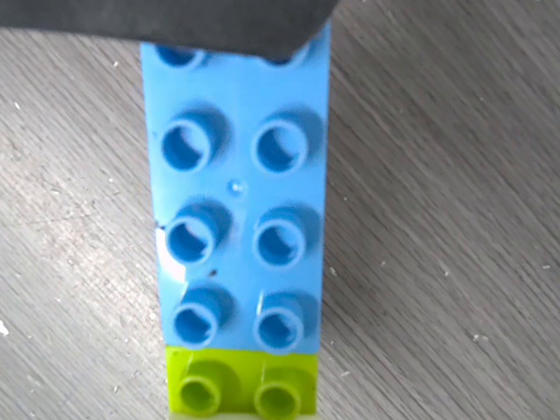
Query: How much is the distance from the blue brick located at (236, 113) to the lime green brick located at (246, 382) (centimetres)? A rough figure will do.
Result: The blue brick located at (236, 113) and the lime green brick located at (246, 382) sit about 5 centimetres from each other.
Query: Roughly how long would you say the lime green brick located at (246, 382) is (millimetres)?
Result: Along its longest axis, the lime green brick located at (246, 382) measures 27 millimetres.
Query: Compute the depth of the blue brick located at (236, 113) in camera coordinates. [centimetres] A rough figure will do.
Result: Measured from the camera, the blue brick located at (236, 113) is 8 centimetres away.
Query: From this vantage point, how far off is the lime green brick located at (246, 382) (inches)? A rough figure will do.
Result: The camera is separated from the lime green brick located at (246, 382) by 4 inches.
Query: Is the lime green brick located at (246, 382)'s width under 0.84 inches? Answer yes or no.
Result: Yes.
